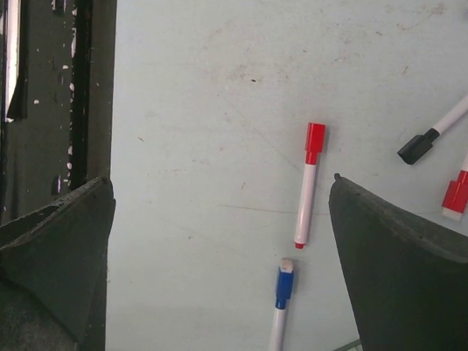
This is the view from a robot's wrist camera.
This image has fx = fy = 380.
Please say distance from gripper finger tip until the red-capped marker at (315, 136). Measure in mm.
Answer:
172 millimeters from the fingertips.
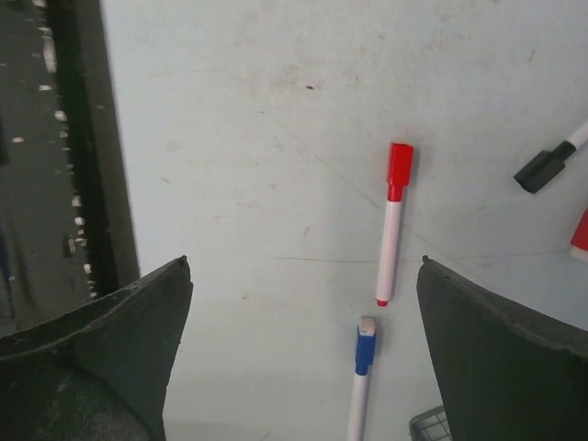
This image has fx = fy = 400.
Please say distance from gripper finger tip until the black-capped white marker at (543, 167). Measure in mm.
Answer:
164 millimeters from the fingertips.
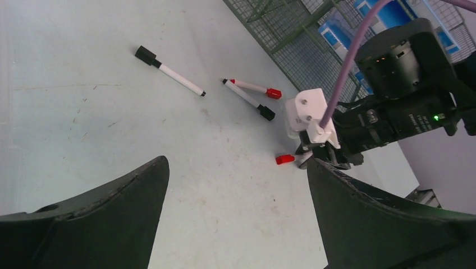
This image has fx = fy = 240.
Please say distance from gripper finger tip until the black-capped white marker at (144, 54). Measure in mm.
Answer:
236 millimeters from the fingertips.
